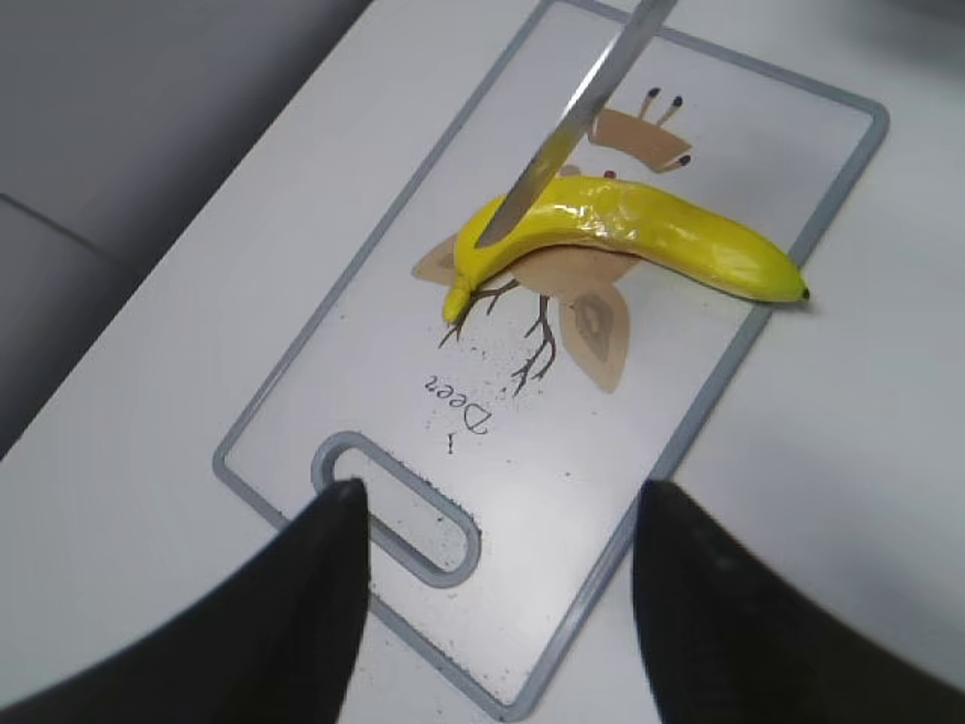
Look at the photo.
how do i move the hand so it points straight at the plastic banana, left/right and up/down
(Unit: inches) Digits only. Positive means right and up.
Answer:
[+2.3, +0.0]
What is the depth gap between the gripper fingertips and the plastic banana, along the approach direction only? (Unit: inches) Digits only.
Answer:
10.8
